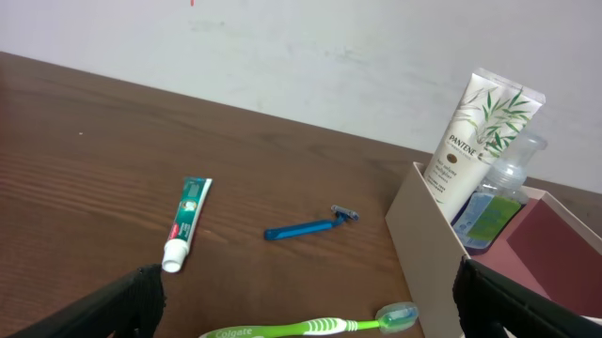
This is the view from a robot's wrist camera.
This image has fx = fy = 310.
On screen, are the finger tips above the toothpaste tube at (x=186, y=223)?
no

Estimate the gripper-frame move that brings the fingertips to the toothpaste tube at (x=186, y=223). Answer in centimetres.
11.2 centimetres left, 10.4 centimetres down and 17.0 centimetres forward

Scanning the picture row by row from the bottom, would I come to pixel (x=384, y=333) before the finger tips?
yes

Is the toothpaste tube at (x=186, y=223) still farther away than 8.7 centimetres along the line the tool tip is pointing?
yes

